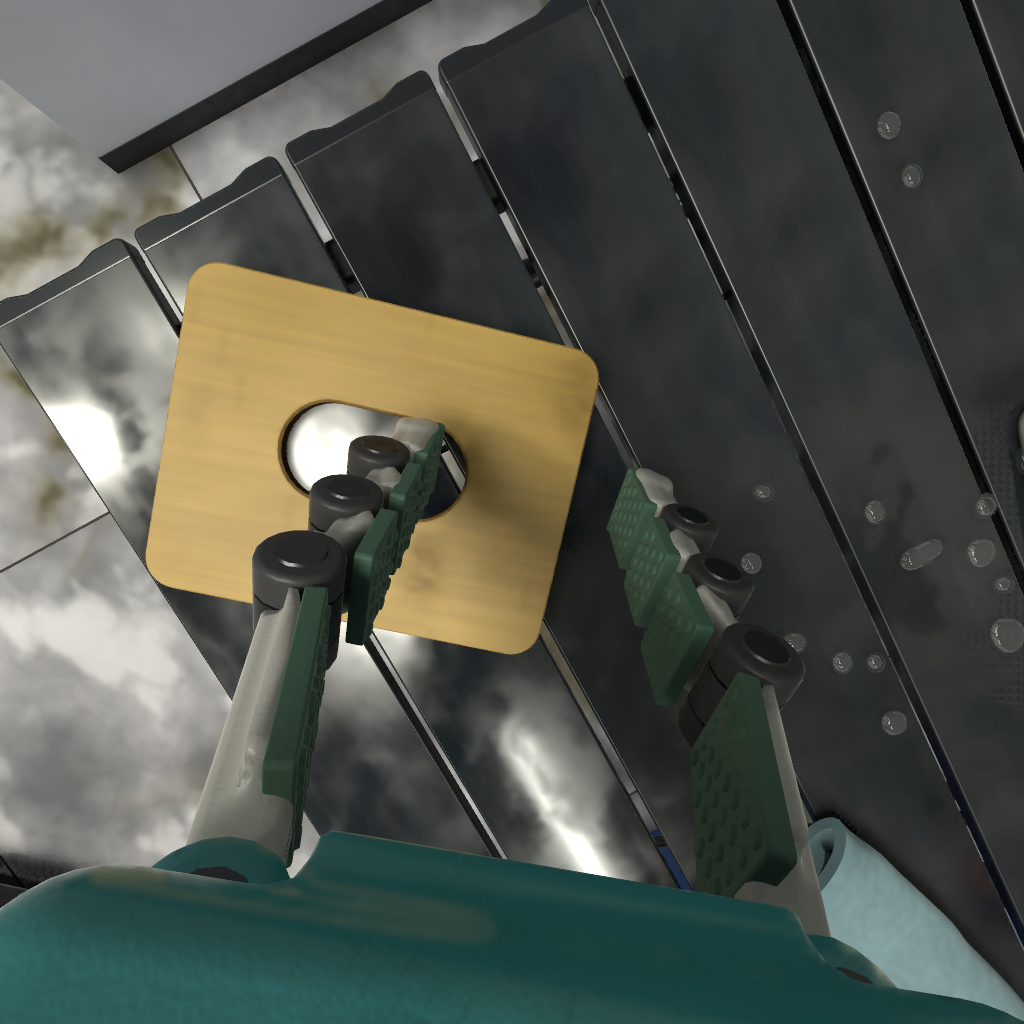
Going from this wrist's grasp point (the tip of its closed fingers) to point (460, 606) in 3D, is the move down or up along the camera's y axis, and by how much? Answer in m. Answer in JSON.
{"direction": "down", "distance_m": 0.035}

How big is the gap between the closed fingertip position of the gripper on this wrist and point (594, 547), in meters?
0.06

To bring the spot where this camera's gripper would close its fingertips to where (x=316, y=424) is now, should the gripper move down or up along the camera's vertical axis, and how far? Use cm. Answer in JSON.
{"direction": "up", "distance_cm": 2.9}

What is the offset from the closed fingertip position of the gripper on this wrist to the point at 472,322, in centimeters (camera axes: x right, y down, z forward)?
(-1.8, -6.3, 3.6)

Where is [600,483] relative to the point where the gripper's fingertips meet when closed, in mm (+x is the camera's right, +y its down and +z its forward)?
(27, -8, 45)

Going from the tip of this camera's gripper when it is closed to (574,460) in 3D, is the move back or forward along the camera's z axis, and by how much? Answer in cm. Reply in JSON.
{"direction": "forward", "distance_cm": 3.7}

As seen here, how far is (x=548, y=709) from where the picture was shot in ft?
0.67

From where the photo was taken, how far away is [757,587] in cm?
20.2

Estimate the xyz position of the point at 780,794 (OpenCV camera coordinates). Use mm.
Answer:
(36, 37, 71)

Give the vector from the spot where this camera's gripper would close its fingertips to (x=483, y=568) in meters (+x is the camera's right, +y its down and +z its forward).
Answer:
(-0.015, 0.022, 0.040)

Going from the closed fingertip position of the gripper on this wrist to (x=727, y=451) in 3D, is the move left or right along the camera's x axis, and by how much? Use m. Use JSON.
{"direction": "right", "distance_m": 0.074}

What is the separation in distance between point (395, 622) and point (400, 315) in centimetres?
10.5

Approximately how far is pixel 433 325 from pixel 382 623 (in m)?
0.10

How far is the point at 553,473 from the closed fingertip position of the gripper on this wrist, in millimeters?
40

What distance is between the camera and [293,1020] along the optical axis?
1.24 inches

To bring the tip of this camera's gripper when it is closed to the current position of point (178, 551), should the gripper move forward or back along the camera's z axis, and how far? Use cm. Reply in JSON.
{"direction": "forward", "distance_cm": 3.4}

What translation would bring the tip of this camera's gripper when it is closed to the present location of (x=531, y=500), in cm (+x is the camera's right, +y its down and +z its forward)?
(0.2, -0.2, 3.8)

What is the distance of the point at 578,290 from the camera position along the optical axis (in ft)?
0.61

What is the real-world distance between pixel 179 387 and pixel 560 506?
0.13 m

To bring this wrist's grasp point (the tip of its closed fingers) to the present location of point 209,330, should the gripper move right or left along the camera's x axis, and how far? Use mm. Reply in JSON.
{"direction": "left", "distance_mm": 103}
